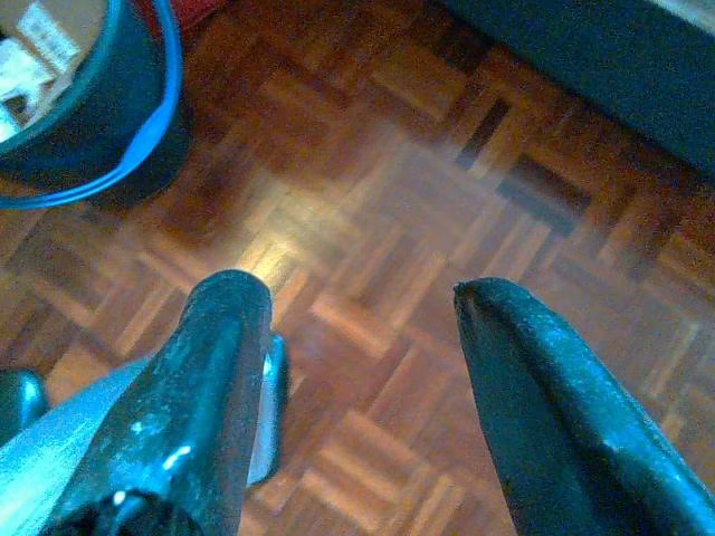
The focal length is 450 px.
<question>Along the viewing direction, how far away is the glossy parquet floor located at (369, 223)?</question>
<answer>66.3 centimetres</answer>
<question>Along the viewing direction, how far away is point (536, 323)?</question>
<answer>7.3 centimetres</answer>
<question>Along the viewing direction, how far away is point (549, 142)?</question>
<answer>68.1 centimetres</answer>
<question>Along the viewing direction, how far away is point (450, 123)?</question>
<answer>67.6 centimetres</answer>
